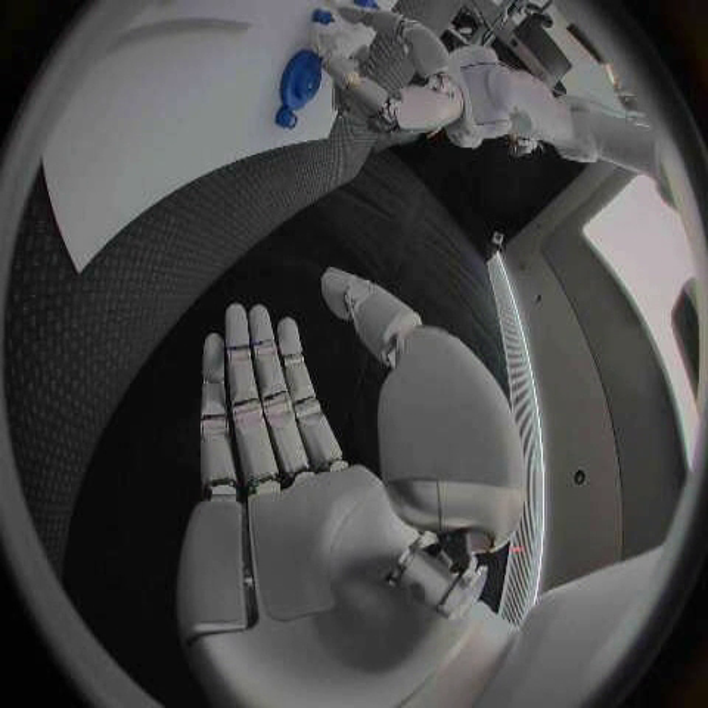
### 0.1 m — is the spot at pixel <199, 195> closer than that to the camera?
no

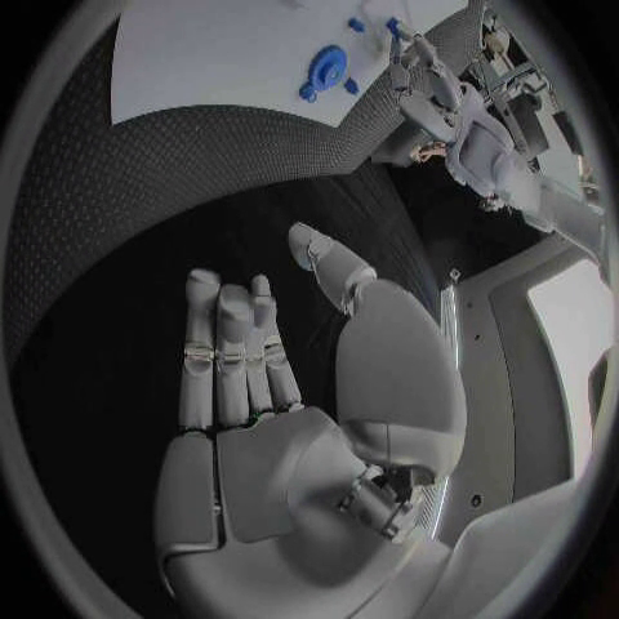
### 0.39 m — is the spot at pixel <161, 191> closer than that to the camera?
yes

